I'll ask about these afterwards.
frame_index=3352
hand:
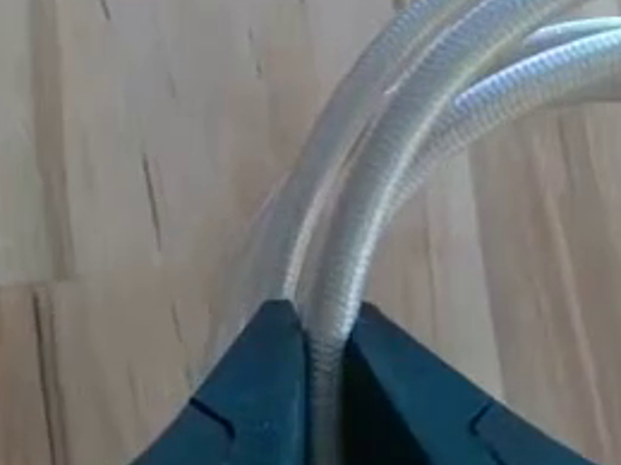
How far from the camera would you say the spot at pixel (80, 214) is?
0.158 metres
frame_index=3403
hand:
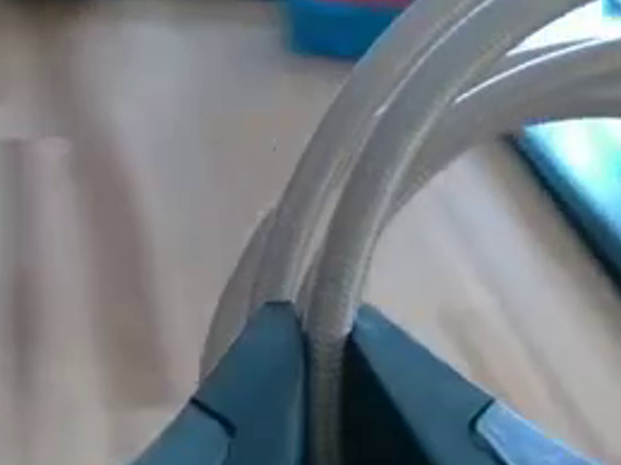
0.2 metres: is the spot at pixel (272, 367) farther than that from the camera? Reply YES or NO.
NO
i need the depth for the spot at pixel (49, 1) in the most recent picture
0.675 metres
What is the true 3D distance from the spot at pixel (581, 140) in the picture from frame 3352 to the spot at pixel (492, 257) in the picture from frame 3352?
0.036 metres
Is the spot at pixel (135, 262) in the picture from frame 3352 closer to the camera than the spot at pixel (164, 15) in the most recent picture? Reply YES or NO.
YES
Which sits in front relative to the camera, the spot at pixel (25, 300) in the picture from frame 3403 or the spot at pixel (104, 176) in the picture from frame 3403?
the spot at pixel (25, 300) in the picture from frame 3403
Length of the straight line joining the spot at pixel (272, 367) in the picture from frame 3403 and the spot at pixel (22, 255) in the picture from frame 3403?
0.417 metres
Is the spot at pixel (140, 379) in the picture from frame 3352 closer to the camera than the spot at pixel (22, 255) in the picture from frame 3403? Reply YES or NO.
YES
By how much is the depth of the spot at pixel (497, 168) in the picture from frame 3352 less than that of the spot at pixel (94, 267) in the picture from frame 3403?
0.293 metres
